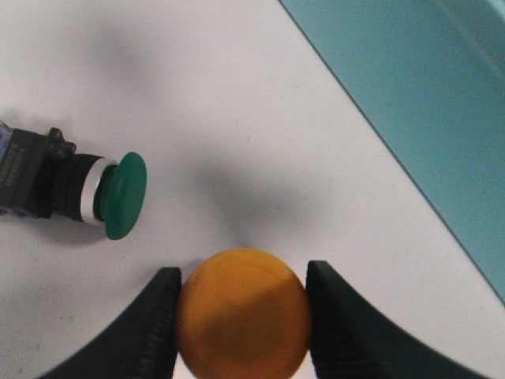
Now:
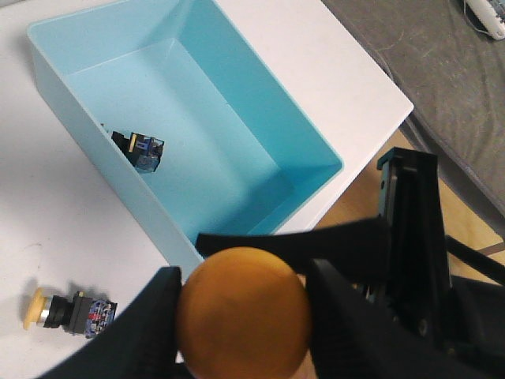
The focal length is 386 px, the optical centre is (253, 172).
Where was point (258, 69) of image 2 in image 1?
out of view
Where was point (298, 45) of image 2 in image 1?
out of view
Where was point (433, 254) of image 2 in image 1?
moved
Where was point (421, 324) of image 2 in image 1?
out of view
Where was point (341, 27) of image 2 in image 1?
out of view
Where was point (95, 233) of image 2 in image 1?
[368, 265]
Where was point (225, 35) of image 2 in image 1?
out of view
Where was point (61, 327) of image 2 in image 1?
out of view
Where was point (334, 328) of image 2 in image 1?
on the gripper
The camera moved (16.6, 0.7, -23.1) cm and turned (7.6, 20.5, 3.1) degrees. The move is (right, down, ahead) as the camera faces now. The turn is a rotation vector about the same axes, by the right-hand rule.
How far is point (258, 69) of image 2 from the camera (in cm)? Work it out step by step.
Match in image 1: out of view, so can't triangulate
Estimated depth ≈ 52.4 cm
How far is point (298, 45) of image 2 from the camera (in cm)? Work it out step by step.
Match in image 1: out of view, so can't triangulate
Estimated depth ≈ 71.8 cm
